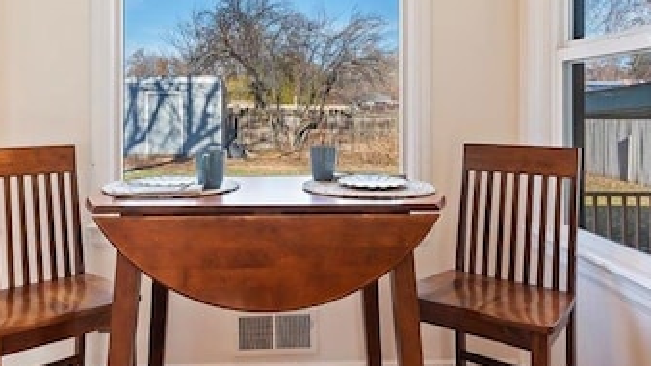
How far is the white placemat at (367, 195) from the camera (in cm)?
169.4
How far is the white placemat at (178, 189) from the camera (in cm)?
170.9
